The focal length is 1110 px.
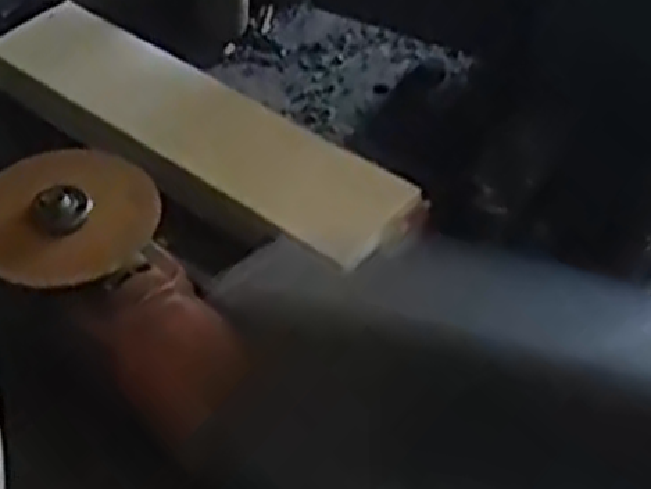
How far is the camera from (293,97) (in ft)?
2.55

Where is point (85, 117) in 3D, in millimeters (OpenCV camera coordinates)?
(-149, -79, 681)

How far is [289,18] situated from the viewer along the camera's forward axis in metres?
0.82

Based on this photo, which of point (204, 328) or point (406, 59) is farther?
point (406, 59)

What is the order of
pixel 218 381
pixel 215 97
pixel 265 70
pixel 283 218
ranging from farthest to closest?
pixel 265 70 > pixel 215 97 > pixel 283 218 > pixel 218 381

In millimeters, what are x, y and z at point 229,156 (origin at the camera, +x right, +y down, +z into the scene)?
(-56, -52, 652)

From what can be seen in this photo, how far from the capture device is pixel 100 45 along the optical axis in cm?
72.5

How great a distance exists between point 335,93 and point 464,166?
16.7cm

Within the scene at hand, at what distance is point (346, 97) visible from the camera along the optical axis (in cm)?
77.9

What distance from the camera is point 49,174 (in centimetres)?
56.2

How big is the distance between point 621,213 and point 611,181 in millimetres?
19

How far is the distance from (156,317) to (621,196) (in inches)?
11.24

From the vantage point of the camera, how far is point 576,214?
0.64m

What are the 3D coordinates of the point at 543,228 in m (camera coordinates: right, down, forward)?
(0.123, -0.009, 0.637)

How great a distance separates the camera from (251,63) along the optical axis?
31.38 inches

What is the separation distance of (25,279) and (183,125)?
18.7 centimetres

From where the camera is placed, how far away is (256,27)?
82.0cm

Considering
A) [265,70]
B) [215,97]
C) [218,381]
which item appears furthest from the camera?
[265,70]

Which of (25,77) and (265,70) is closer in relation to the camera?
(25,77)

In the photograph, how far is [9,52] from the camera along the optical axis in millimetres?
722

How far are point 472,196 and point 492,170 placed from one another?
0.02 m

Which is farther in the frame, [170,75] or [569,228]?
[170,75]

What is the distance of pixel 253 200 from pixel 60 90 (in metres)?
0.16
